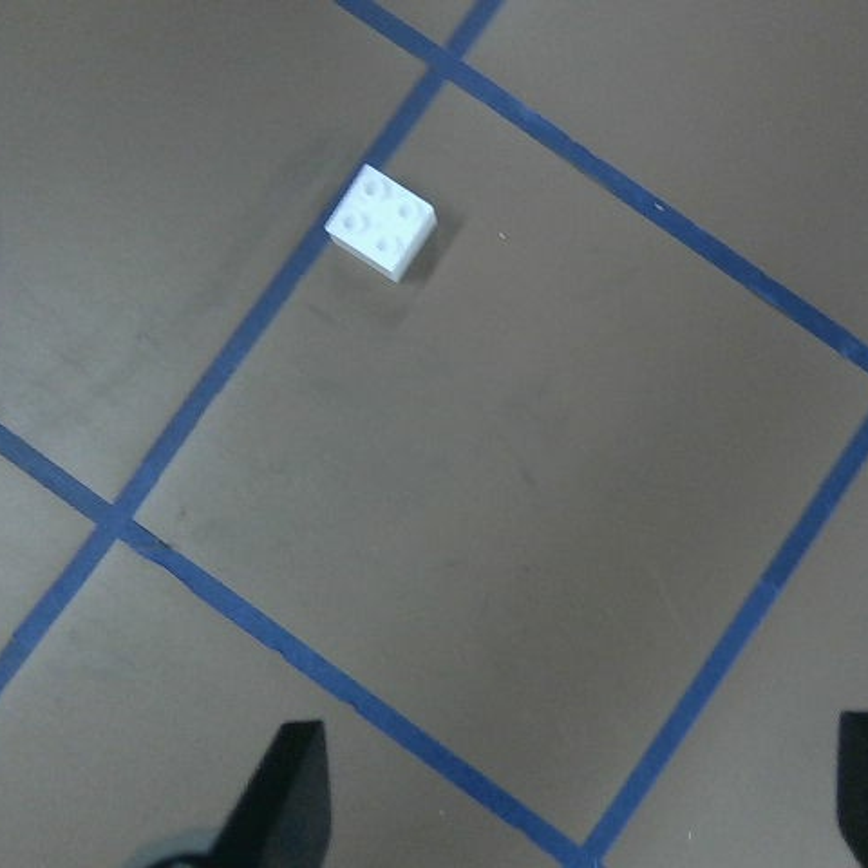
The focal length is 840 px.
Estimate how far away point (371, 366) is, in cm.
35.5
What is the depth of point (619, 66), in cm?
36.5
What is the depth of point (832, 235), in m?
0.36
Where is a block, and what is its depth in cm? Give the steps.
Position in the image: (380, 221)
Edge pixels: (344, 198), (419, 247)
Size in the image = sqrt((419 - 344)**2 + (247 - 198)**2) = 90 px
Physical size ~ 3.6 cm
Distance = focal length * physical size / size in the image = 840 * 3.6 / 90 = 33.6 cm
